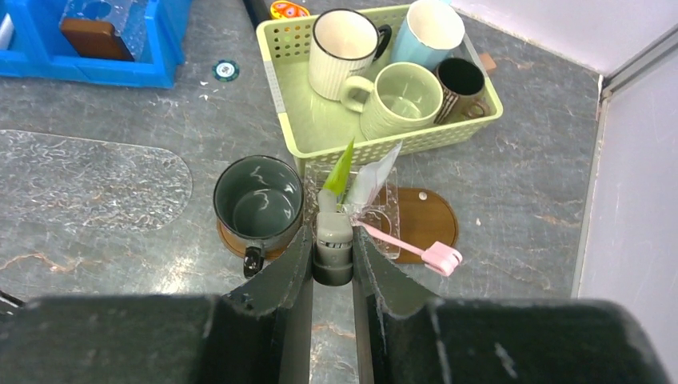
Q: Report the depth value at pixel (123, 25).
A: 44.9 centimetres
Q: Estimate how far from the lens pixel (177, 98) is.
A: 50.0 centimetres
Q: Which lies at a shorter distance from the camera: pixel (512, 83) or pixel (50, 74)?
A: Pixel (50, 74)
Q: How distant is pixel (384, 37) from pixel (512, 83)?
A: 25.5 centimetres
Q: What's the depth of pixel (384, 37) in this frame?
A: 49.1 centimetres
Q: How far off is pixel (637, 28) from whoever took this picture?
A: 56.2 centimetres
